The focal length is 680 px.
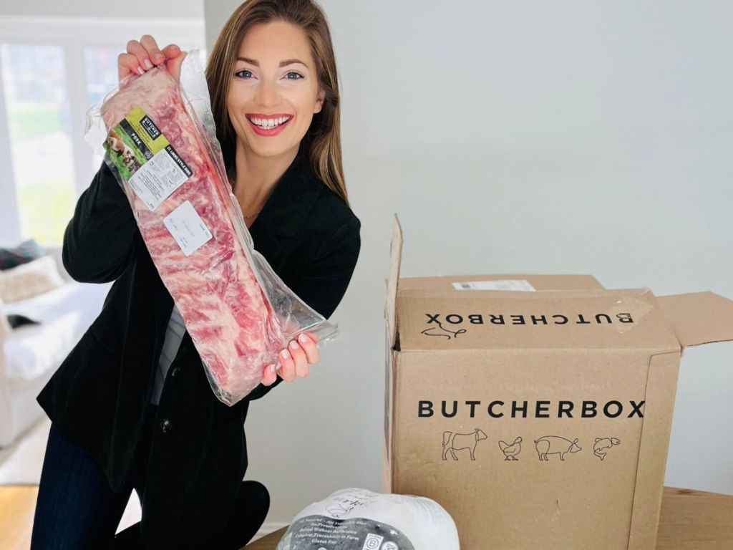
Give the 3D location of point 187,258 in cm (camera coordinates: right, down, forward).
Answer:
(-22, -2, 86)

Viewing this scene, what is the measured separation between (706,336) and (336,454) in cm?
126

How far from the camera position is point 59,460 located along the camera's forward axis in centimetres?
106

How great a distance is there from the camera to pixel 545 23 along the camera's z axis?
1.60 m

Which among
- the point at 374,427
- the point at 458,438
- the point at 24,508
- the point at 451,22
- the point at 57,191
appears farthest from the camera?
the point at 57,191

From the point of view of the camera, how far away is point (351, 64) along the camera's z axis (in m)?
1.60

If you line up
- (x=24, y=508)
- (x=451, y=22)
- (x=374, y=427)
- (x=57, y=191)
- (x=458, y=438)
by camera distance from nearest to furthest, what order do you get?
1. (x=458, y=438)
2. (x=451, y=22)
3. (x=374, y=427)
4. (x=24, y=508)
5. (x=57, y=191)

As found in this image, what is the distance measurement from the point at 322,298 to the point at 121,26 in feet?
14.9

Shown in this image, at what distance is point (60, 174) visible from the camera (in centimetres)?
503

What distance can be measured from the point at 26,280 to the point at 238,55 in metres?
3.31

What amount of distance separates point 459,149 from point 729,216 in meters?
0.70

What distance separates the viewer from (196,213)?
0.84 metres

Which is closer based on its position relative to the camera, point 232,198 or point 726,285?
point 232,198

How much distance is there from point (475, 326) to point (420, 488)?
0.72 ft

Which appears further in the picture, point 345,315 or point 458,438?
point 345,315

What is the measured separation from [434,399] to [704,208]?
3.92ft

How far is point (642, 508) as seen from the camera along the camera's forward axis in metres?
0.89

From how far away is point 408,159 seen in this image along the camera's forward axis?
5.49ft

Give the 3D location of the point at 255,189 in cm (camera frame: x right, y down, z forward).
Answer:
(-18, -14, 111)

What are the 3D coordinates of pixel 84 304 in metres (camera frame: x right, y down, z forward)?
(-1.52, 0.16, 3.69)

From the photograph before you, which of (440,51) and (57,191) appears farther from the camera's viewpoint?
(57,191)

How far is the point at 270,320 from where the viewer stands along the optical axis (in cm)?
89

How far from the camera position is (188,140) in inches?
33.2
